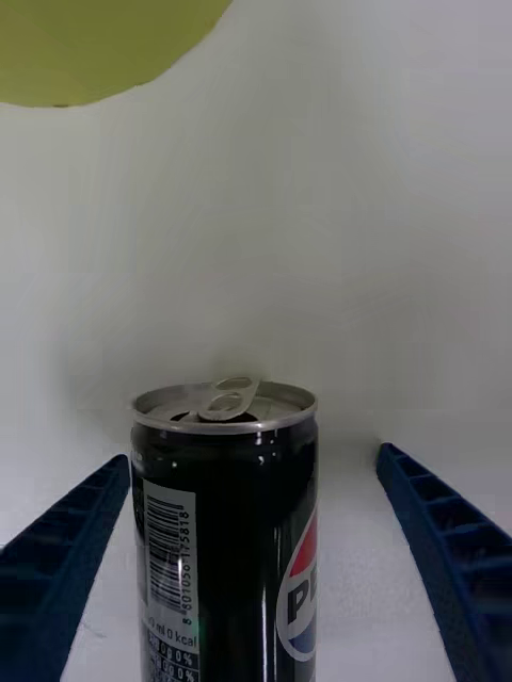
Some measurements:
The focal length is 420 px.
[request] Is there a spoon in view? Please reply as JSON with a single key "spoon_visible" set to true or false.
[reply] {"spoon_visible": false}
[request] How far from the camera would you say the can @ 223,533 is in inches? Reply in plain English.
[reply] The camera sees the can @ 223,533 at a depth of 3.8 inches.
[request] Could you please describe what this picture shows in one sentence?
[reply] An opened black Pepsi can stands on a white surface between two dark blue ribbed gripper fingers, with part of a yellow-green rounded object visible at the top left.
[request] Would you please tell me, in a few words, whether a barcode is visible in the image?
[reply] Yes, a barcode is visible.
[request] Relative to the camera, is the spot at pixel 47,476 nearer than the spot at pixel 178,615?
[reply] Nope.
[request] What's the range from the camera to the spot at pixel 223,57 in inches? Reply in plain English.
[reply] The camera's distance to the spot at pixel 223,57 comes out to 5.3 inches.
